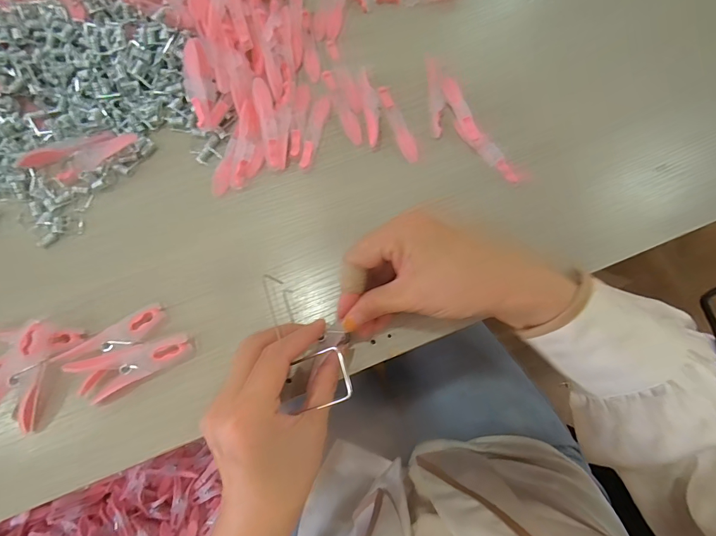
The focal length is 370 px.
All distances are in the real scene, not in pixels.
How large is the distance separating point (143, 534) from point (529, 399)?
2.069 ft

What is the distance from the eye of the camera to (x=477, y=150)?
312 millimetres

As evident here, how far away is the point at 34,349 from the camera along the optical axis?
0.280 m

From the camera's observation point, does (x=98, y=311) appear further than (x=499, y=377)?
No

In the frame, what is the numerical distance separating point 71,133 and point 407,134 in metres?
0.289

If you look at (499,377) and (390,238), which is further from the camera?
(499,377)

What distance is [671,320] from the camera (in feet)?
0.802

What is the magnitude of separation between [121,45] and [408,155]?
0.273 meters

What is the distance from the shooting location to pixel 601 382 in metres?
0.243

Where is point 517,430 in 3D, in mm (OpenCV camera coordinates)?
(182, 185, 412)

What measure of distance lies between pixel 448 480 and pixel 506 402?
0.499 feet

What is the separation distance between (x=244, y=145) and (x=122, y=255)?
140 mm

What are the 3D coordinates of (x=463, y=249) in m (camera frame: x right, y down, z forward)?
(0.068, -0.011, 0.232)

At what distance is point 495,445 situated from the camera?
1.303 feet

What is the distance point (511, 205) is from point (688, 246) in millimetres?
1063

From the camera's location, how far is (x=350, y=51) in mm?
349

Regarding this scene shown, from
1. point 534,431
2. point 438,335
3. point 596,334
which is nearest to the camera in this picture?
point 596,334

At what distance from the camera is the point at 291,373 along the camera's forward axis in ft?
0.916

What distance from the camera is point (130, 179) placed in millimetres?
335

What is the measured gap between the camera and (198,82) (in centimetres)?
32.1

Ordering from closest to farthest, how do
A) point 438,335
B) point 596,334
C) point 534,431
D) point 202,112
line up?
point 596,334, point 438,335, point 202,112, point 534,431

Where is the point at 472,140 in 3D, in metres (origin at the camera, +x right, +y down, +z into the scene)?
(0.097, -0.108, 0.310)

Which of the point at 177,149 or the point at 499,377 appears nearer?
the point at 177,149
